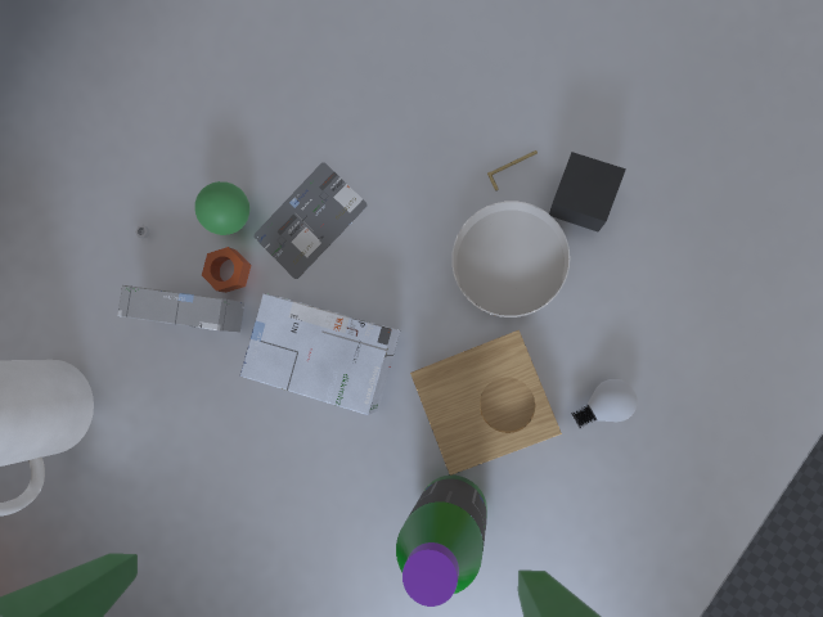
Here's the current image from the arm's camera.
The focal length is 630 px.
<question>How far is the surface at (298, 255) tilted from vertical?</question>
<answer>90 deg</answer>
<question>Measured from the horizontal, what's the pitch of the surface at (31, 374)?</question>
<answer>90 deg</answer>
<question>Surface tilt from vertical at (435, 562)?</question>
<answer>90 deg</answer>
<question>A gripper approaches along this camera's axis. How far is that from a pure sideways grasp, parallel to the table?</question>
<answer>81 deg</answer>
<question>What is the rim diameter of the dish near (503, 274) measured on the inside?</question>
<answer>8.5 centimetres</answer>
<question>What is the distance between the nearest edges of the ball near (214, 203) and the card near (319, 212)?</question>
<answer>1.2 centimetres</answer>
